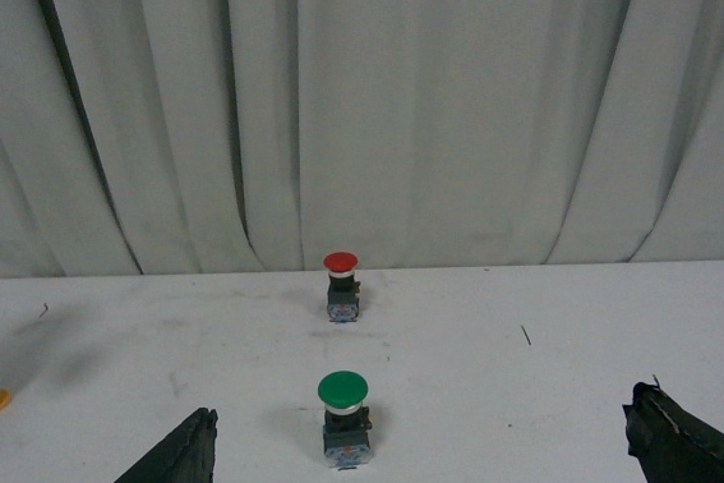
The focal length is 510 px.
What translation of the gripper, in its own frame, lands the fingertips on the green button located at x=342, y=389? Left 23 mm; down 179 mm; forward 217 mm
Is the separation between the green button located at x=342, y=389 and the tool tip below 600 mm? Yes
